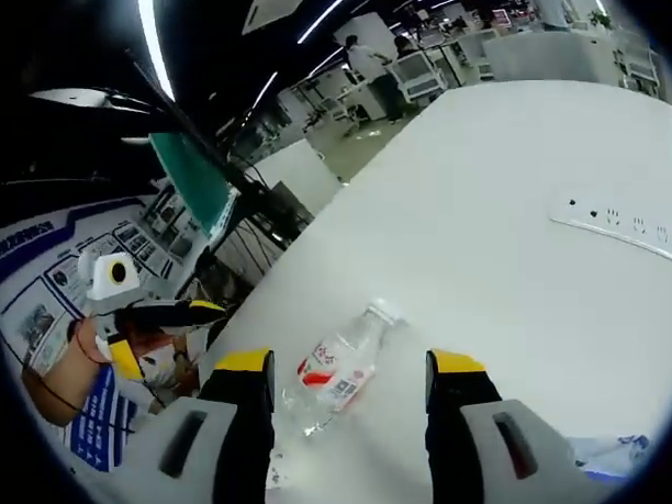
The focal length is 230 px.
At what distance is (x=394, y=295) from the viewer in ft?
0.85

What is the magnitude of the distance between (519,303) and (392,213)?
244 mm

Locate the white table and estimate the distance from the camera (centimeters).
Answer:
(508, 134), 29.5 centimeters

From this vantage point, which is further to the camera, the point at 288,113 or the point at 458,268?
the point at 288,113

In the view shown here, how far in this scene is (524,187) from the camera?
0.721ft

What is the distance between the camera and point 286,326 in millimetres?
344

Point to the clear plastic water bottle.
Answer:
[337, 368]

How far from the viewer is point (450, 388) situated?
0.204 feet

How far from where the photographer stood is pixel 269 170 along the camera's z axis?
72.25 inches

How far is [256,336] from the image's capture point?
0.37 metres

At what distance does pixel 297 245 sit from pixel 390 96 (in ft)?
10.72

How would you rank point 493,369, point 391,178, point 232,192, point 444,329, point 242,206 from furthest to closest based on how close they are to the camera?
point 232,192, point 242,206, point 391,178, point 444,329, point 493,369

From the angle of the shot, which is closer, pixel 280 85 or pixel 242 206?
pixel 242 206

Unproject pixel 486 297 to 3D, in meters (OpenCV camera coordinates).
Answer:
(0.143, 0.043, 0.184)

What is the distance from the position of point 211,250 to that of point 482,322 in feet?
1.45

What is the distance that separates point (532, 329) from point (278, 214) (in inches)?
22.32

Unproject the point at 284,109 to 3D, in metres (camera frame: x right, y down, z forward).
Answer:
(-1.207, -3.282, 4.532)

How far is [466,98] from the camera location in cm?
50.3

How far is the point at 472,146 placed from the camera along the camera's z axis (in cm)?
34.0
